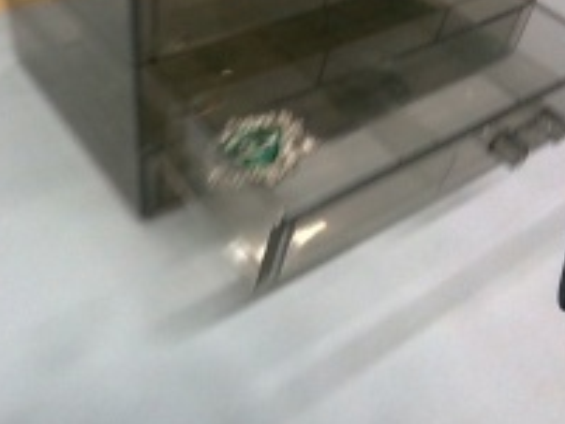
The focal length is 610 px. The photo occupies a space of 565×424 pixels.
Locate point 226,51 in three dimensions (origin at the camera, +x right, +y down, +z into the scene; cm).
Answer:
(-2.0, -5.5, 20.6)

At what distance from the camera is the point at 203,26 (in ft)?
0.629

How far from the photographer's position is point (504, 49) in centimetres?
33.5

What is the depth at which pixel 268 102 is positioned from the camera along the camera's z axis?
23.8 cm

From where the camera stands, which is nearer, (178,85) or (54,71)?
(178,85)

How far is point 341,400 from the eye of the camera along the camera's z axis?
201mm

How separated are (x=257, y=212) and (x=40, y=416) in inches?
3.58

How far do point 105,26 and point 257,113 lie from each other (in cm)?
7.2

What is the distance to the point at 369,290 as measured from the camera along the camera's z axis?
0.756ft

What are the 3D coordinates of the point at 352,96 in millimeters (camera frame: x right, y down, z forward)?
(30, -51, 271)

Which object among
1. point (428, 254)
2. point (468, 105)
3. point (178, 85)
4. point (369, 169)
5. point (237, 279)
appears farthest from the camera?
point (468, 105)

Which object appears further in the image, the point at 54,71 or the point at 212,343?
the point at 54,71

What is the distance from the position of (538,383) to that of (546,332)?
0.022m

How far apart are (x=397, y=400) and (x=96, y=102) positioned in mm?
147

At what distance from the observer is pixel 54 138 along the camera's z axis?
0.260 metres

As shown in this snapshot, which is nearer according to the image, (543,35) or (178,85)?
(178,85)

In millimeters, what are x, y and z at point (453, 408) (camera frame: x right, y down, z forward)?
(53, 61, 205)

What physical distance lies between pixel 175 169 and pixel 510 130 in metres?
0.116

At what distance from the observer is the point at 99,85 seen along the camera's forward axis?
0.213 meters

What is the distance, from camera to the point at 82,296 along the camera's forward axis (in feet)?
0.691

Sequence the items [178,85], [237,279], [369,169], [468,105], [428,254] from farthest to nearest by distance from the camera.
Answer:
[468,105] → [369,169] → [428,254] → [237,279] → [178,85]

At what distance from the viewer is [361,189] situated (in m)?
0.179
